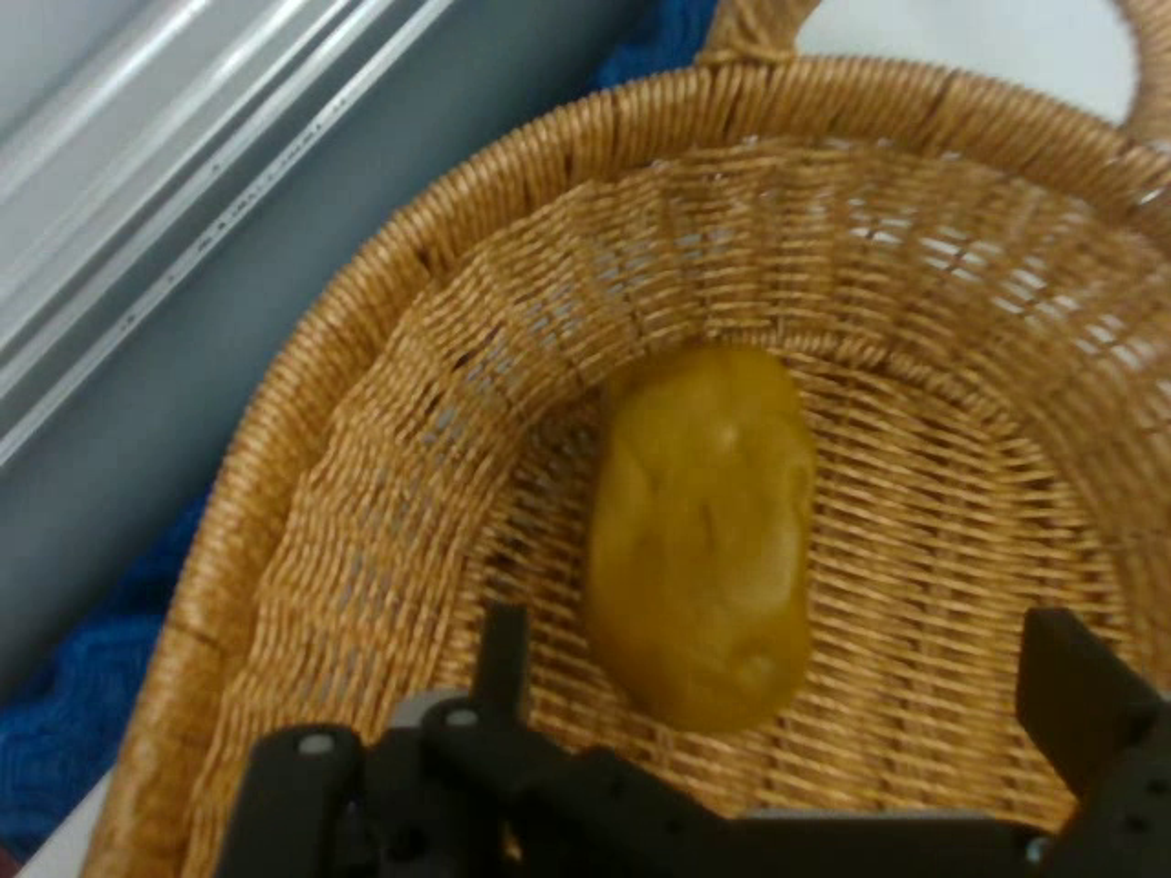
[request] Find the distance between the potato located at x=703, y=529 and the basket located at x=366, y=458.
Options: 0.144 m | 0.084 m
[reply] 0.084 m
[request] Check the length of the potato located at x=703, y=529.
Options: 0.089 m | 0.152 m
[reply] 0.089 m
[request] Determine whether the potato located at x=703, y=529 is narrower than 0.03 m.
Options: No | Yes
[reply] No
